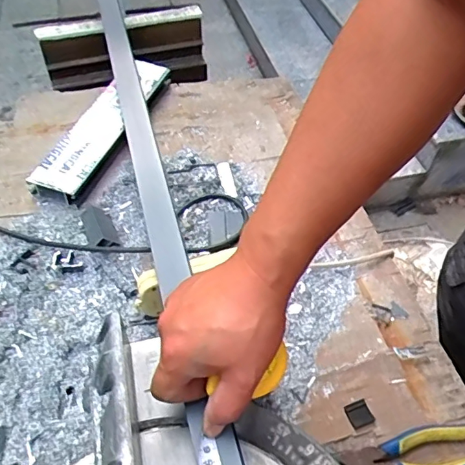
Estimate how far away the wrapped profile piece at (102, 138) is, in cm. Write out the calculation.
Edge pixels: (156, 64), (45, 195)
Real size: about 28.4 cm
Apparent size = sqrt((156 - 45)^2 + (195 - 64)^2) = 172 px
Focal length: about 500 px
Depth = focal length * real size / apparent size = 500 * 28.4 / 172 = 82.6 cm
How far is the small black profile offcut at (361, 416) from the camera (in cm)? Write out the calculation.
Edge pixels: (352, 402), (366, 426)
Real size: about 2.9 cm
Apparent size = sqrt((366 - 352)^2 + (426 - 402)^2) = 28 px
Depth = focal length * real size / apparent size = 500 * 2.9 / 28 = 51.8 cm
